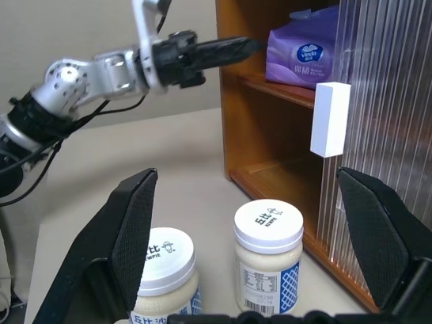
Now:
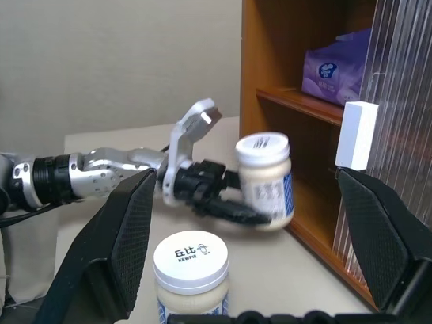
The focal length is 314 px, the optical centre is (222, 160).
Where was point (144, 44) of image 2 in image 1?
[132, 37]
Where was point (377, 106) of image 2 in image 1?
[349, 86]
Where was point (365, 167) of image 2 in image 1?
[341, 152]
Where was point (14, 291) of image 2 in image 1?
[20, 290]
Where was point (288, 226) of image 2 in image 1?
hidden
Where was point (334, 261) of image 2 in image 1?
[318, 251]
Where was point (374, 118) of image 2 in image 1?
[347, 99]
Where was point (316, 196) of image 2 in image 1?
[303, 183]
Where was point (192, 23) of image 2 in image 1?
[180, 12]
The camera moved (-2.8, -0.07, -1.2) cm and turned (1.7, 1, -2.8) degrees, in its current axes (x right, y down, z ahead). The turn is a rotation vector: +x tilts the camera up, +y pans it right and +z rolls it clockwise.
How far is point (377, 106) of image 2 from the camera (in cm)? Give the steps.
Same point in image 1: (349, 86)
Lens distortion: small
With the camera's turn undone = (349, 86) rotated by (-1.7, -1, 2.8) degrees = (345, 102)
Disparity in x = 345 − 377 = -32 px
Pixels from centre = 345 − 222 = 123 px
Depth = (focal length × move right − pixels from centre × move ahead) ÷ disparity = (314 × (-2.8) − 123 × (-1.2)) ÷ (-32) = (-879.2 − (-147.6)) ÷ (-32) = -731.6 ÷ (-32) = 22.9 cm
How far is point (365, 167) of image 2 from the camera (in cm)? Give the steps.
Same point in image 1: (341, 152)
Lens distortion: small
With the camera's turn undone = (341, 152) rotated by (-1.7, -1, 2.8) degrees = (335, 167)
Disparity in x = 335 − 365 = -30 px
Pixels from centre = 335 − 222 = 113 px
Depth = (focal length × move right − pixels from centre × move ahead) ÷ disparity = (314 × (-2.8) − 113 × (-1.2)) ÷ (-30) = (-879.2 − (-135.6)) ÷ (-30) = -743.6 ÷ (-30) = 24.8 cm
